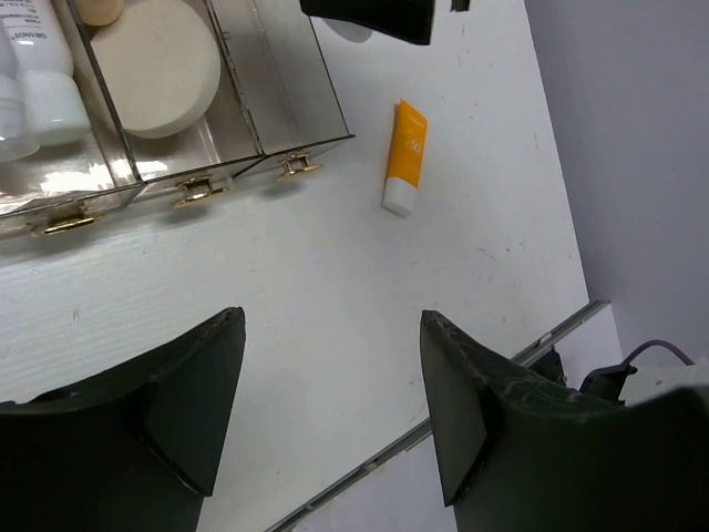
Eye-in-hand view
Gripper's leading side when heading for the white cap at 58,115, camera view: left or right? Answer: left
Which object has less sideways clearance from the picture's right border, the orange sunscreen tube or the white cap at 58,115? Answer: the orange sunscreen tube
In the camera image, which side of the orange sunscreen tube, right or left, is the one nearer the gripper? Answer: left
